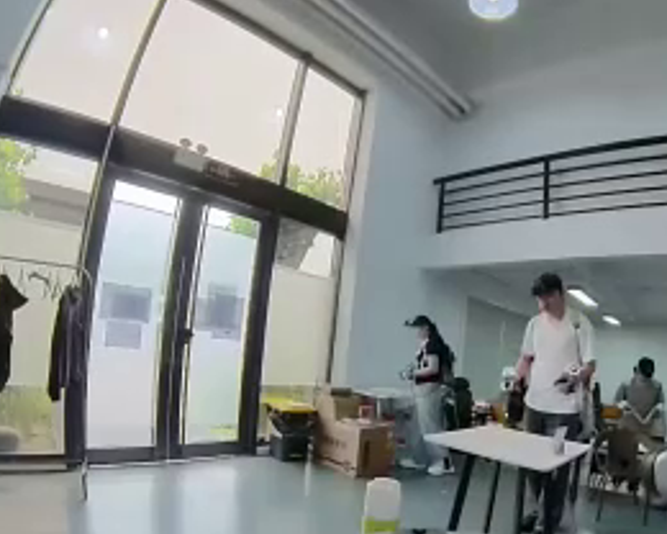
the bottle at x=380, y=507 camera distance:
51 cm
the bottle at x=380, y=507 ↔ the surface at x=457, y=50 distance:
640 cm
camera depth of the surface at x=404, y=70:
475 cm
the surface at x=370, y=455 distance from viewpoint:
332 cm
